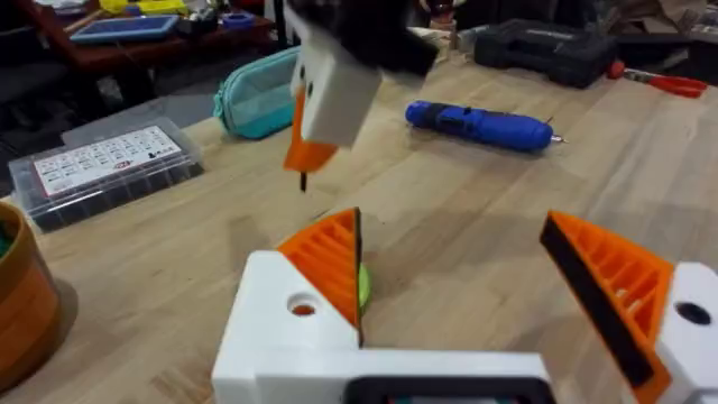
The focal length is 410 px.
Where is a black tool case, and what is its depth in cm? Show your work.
Pixel: (543, 51)
Opposite edges: (474, 38), (610, 64)
Size in pixels = √((610 − 474)² + (64 − 38)²) = 138 px
Physical size ≈ 26.0 cm
Depth = focal length × physical size ÷ size in pixels = 410 × 26.0 ÷ 138 = 77.2 cm
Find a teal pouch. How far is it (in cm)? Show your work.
Pixel: (258, 95)
Opposite edges: (250, 63), (277, 130)
Size in pixels = √((277 − 250)² + (130 − 63)²) = 72 px
Physical size ≈ 10.1 cm
Depth = focal length × physical size ÷ size in pixels = 410 × 10.1 ÷ 72 = 57.5 cm
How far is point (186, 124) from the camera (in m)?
1.371
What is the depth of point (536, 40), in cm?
77.3
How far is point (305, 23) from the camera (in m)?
0.235
